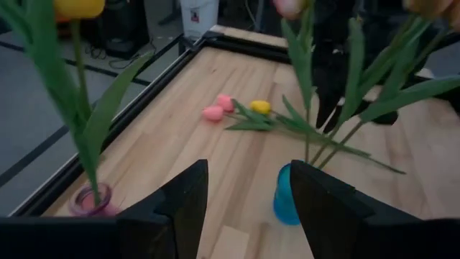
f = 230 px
Q1. Does moving the pink tulip at pixel (213,111) a short way to the right in the image take it farther from the stem at pixel (329,157)?
A1. no

Q2. If the wrist rolled 180 degrees so the camera is upside down, would the stem at pixel (329,157) show up to the left or right of the pink tulip at pixel (213,111)?
A2. left

